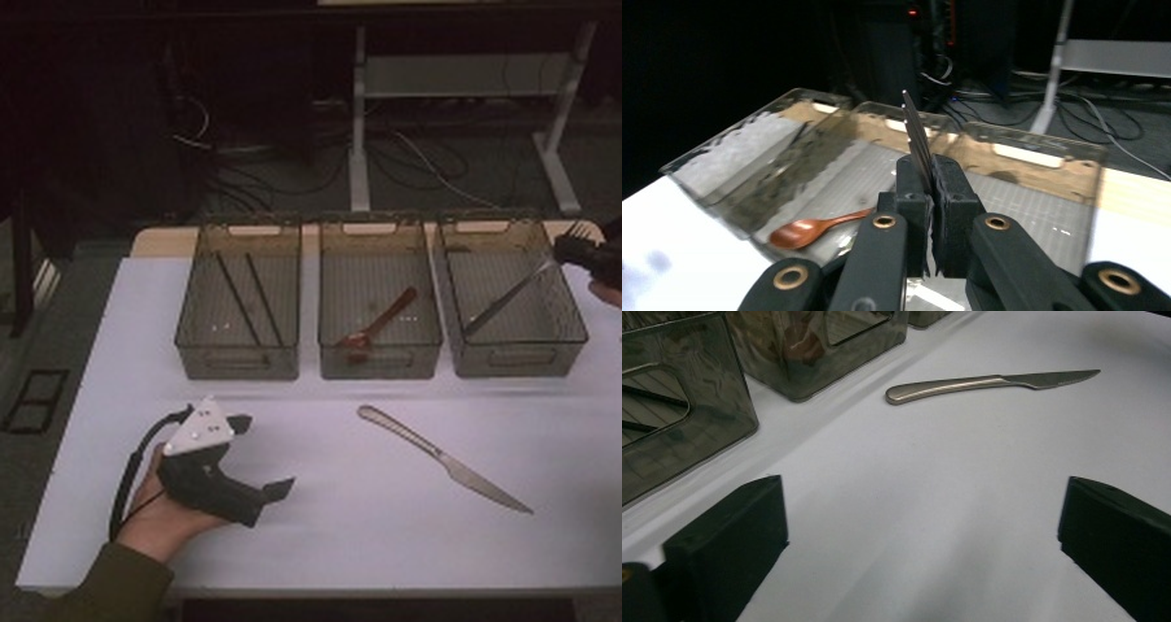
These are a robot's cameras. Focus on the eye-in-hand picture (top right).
Seen from the camera, which is farther off, the point at (x=1087, y=192) or the point at (x=696, y=49)?
Answer:
point at (x=696, y=49)
What distance is the point at (x=696, y=232) from the camera at, in cm?
Answer:
40.5
Report the depth value at the point at (x=667, y=201). I need it in cm.
Answer:
47.1
how far away is the point at (x=681, y=268) from the camera in this shot
I need it in cm.
Answer:
36.2
The point at (x=833, y=222) — depth, in cm?
Answer:
35.6
Say the depth of the point at (x=681, y=21). I need it in cm.
Answer:
74.9
Tell me the distance between the point at (x=696, y=232) and the point at (x=1087, y=192). I need it in cm.
Answer:
52.3
Give the 3D distance separating the point at (x=681, y=21) and the point at (x=681, y=268). I need it in cm.
Answer:
70.4
